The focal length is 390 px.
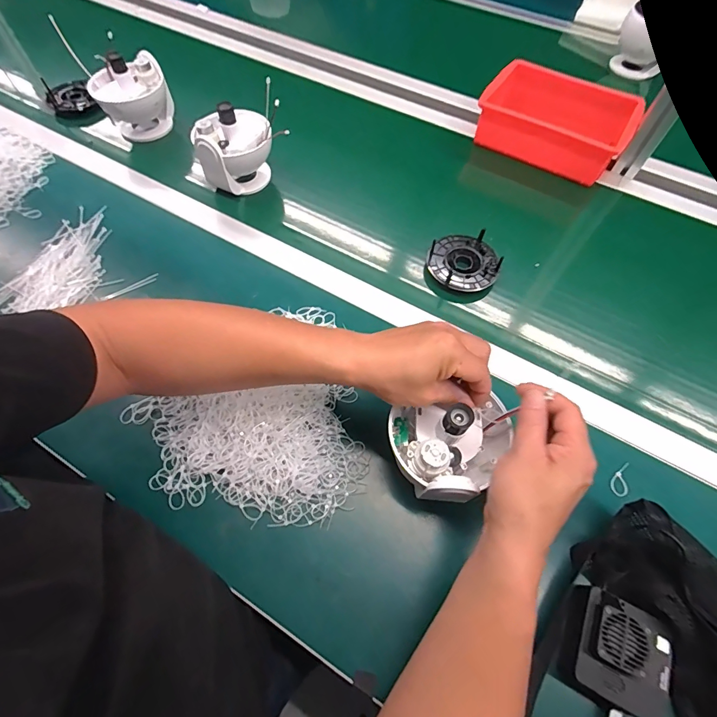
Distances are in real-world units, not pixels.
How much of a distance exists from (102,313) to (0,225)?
45.7 cm

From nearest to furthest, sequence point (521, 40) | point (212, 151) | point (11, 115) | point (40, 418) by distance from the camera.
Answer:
point (40, 418)
point (212, 151)
point (11, 115)
point (521, 40)

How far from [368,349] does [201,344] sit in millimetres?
139

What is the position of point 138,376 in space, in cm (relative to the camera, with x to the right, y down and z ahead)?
(-18.6, 1.5, 32.6)

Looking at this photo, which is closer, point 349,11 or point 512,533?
point 512,533

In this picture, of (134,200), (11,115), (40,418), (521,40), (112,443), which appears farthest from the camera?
(521,40)

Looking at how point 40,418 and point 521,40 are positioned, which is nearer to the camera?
point 40,418

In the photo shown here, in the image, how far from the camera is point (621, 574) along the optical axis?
348 millimetres

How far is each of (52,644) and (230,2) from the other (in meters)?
1.660

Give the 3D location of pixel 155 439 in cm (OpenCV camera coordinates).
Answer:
(-22.7, 9.1, 43.2)

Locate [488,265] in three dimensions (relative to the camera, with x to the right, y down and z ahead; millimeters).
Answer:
(183, -131, 543)

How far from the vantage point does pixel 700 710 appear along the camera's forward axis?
313 millimetres

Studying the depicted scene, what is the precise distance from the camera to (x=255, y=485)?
40.1 centimetres

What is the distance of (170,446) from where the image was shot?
42.2cm

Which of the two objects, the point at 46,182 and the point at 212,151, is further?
the point at 46,182

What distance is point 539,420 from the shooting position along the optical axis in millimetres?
313

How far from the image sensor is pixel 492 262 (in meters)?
0.549

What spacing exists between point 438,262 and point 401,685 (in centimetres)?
47.6

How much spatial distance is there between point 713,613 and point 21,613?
47.8 cm

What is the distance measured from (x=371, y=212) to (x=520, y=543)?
0.798 metres

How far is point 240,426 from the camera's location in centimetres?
41.1

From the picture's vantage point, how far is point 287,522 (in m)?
0.394

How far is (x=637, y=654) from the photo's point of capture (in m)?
0.311
